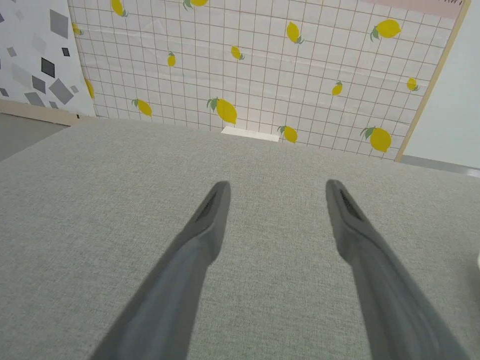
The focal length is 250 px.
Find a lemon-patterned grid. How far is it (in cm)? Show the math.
Pixel: (276, 74)
Edges: (77, 36), (427, 87)
Span in pixels = √((427 − 77)² + (87 − 36)²) = 354 px
True span ≈ 124.9 cm
Distance from the camera = focal length × true span ÷ span in pixels = 250 × 124.9 ÷ 354 = 88.2 cm
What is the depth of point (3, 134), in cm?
101.7
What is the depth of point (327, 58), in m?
0.807
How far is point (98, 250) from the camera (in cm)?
22.1
